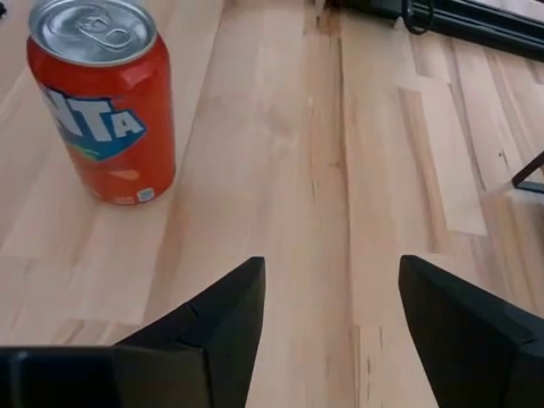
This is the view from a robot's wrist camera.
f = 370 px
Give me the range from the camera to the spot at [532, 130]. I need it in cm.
41 centimeters.

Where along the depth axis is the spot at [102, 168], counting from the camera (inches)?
9 inches.

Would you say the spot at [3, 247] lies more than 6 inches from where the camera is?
Yes.

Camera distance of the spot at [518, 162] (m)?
0.38 meters.

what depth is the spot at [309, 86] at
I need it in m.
0.37 meters.

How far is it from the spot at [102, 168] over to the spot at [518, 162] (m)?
0.40 meters.

